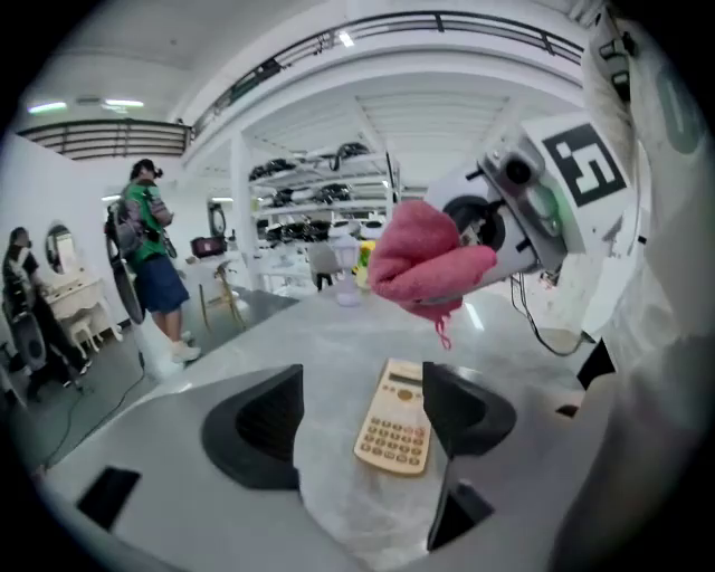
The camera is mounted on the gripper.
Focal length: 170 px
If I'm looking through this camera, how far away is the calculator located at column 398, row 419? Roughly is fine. Approx. 0.16 m.
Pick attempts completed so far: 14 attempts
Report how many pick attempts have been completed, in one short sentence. 14 attempts have been completed so far.
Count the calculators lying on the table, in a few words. One calculator
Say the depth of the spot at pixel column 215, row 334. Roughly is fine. Approx. 1.37 m.
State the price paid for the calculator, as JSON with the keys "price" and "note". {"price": null, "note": "The price can't be told from the photo."}
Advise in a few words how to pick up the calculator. Grip its sides gently, avoiding the keys
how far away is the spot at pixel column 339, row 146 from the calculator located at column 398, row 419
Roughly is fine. Approx. 2.03 m.
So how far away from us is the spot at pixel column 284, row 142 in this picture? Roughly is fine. Approx. 2.36 m.
